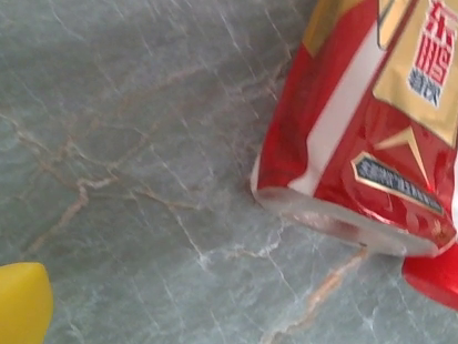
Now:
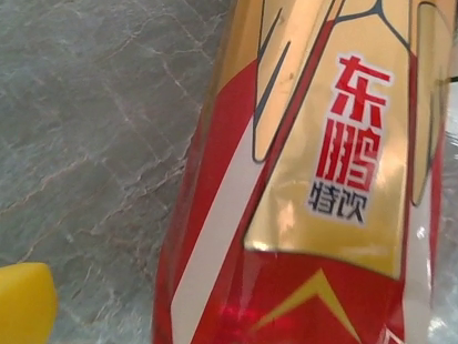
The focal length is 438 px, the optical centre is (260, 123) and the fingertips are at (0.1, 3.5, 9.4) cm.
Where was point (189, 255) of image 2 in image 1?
[329, 98]
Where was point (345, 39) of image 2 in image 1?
out of view
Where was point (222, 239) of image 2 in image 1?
[356, 90]
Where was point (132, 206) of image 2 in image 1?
[233, 109]
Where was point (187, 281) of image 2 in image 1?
[329, 113]
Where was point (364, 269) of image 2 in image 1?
[434, 135]
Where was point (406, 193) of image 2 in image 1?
out of view
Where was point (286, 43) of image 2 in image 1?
out of view
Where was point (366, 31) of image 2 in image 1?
out of view
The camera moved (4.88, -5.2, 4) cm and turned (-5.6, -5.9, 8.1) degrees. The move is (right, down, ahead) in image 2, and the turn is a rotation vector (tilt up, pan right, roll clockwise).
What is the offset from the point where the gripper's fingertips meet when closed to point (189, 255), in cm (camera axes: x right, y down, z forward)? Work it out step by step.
Match in image 1: (329, 98)
Lens distortion: small
Corrected for the turn = (329, 98) rotated by (5.6, 5.9, -8.1) degrees = (370, 41)
Shift in y = 41 - 255 = -214 px
Pixels from centre = 41 - 123 = -82 px
Depth = (focal length × move down - pixels from centre × move ahead) / shift = (438 × (-5.2) - (-82) × 4) / (-214) = (-2277.6 - (-328)) / (-214) = -1949.6 / (-214) = 9.1 cm
Right of the camera = (x - centre x) × depth / focal length = (189 - 260) × 9.1 / 438 = -1.5 cm
Down from the camera = (y - centre y) × depth / focal length = (255 - 123) × 9.1 / 438 = 2.7 cm
From the fingertips = (right, down, depth) - fingertips = (-1.5, 2.7, 9.1) - (0.1, 3.5, 9.4) = (-1.6, -0.8, -0.3) cm
Between the fingers? yes
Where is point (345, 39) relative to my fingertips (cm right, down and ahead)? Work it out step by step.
Match in image 1: out of view, so can't triangulate
Depth ≈ 10.1 cm
Right of the camera = (x - centre x) × depth / focal length = (345 - 260) × 10.1 / 438 = 2.0 cm
Down from the camera = (y - centre y) × depth / focal length = (39 - 123) × 10.1 / 438 = -1.9 cm
From the fingertips = (right, down, depth) - fingertips = (2.0, -1.9, 10.1) - (0.1, 3.5, 9.4) = (1.9, -5.4, 0.7) cm
Between the fingers? no
